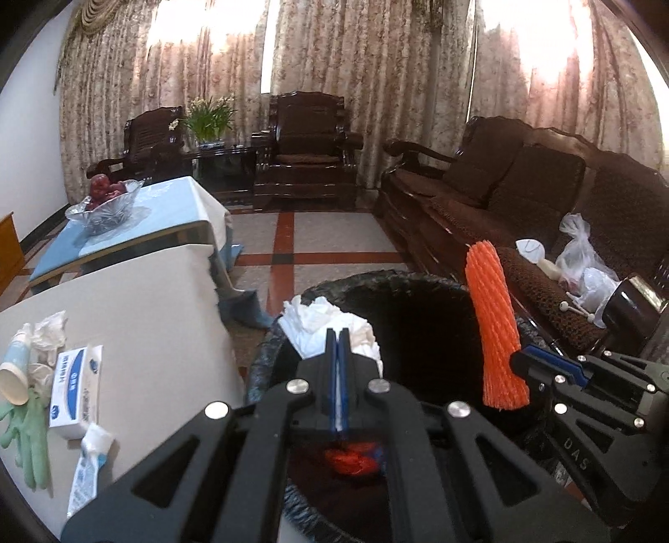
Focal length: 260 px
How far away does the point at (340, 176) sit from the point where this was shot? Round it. Roughly 1.9 m from the viewpoint.
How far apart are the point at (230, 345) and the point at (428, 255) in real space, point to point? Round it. Somewhere around 1.0 m.
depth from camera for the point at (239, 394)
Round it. 0.2 m.
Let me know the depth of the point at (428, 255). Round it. Looks like 1.1 m.
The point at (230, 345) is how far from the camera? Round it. Somewhere near 0.3 m.
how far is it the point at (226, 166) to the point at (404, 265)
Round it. Estimated: 1.8 m.
